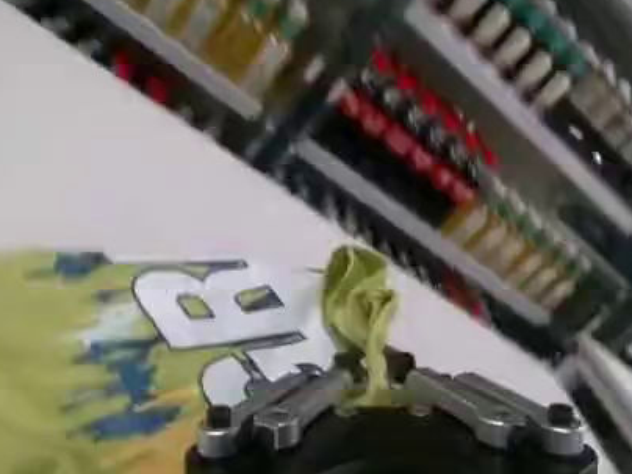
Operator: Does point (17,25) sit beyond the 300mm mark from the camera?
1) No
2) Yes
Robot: 2) Yes
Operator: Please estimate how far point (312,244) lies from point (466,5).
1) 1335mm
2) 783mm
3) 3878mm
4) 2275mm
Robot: 2) 783mm
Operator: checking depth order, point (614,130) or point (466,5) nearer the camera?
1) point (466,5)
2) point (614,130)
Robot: 1) point (466,5)
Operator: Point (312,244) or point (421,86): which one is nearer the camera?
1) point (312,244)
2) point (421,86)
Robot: 1) point (312,244)
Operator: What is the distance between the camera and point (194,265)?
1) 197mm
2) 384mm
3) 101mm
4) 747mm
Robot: 2) 384mm
